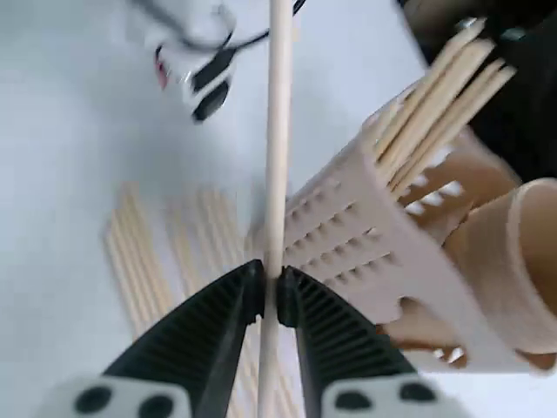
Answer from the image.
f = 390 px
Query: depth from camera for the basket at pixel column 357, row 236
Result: 21.7 centimeters
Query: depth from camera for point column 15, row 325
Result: 24.1 centimeters
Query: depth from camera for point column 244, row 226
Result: 32.7 centimeters
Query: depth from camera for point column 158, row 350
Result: 8.8 centimeters
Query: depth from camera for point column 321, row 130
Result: 40.0 centimeters
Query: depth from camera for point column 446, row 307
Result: 19.8 centimeters
